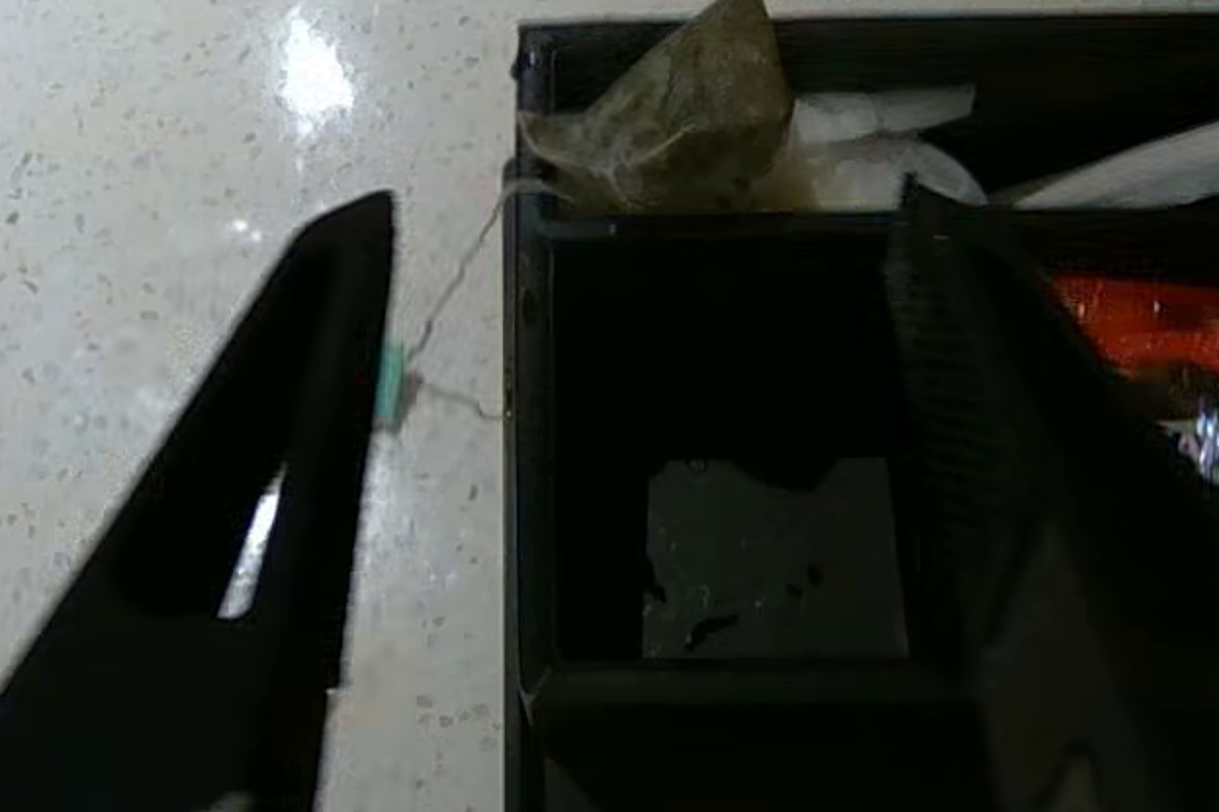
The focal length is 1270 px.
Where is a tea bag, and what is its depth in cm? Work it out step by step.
Position in the image: (676, 139)
Edges: (573, 200), (782, 73)
Size in the image = √((782 - 573)² + (200 - 73)²) = 245 px
Physical size ≈ 4.2 cm
Depth = focal length × physical size / size in the image = 1270 × 4.2 / 245 = 21.8 cm
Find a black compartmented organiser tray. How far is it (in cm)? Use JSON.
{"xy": [746, 756], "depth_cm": 22.9}
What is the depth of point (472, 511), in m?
0.287
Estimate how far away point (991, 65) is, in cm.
23.9
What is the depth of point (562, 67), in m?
0.233
